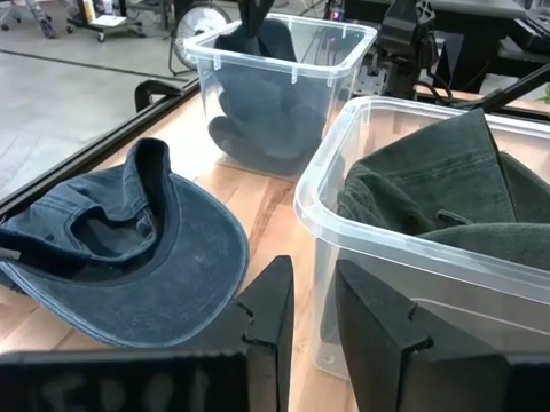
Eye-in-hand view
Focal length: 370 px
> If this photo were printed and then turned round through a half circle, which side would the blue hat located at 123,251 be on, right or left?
Right
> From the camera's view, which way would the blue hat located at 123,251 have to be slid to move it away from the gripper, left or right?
Left
